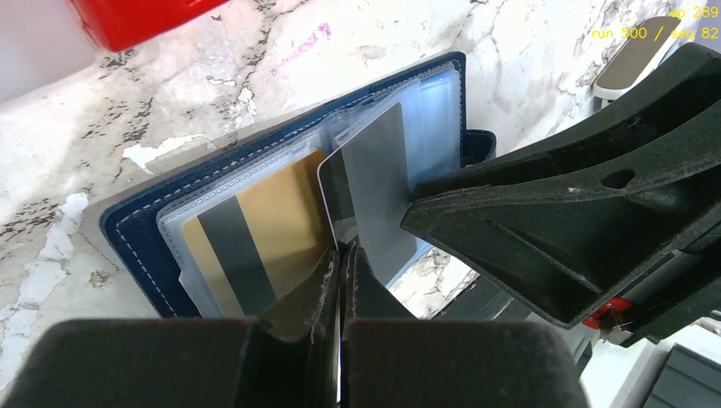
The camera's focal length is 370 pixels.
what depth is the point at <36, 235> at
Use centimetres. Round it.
around 9 cm

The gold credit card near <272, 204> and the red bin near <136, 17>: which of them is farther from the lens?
the gold credit card

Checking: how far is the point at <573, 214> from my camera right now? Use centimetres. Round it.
around 13 cm

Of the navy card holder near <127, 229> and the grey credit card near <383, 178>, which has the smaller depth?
the navy card holder

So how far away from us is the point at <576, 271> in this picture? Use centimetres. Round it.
around 14 cm

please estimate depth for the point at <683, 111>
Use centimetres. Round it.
around 13 cm

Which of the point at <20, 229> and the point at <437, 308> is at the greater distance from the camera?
the point at <437, 308>

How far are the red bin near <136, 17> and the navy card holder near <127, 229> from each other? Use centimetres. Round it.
around 6 cm

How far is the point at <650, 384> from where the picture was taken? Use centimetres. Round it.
around 213 cm

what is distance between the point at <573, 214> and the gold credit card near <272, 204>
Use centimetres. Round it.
around 11 cm

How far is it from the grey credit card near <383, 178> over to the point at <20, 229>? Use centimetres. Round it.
around 12 cm

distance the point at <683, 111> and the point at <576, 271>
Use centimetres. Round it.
around 7 cm

